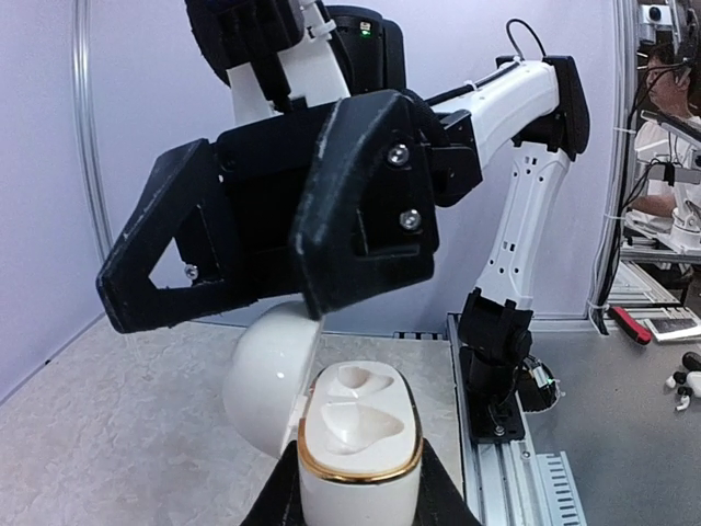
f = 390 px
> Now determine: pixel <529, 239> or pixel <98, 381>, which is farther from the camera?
pixel <98, 381>
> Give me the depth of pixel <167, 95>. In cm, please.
61.9
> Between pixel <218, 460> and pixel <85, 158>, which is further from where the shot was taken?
pixel <85, 158>
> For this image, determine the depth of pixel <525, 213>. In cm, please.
40.2
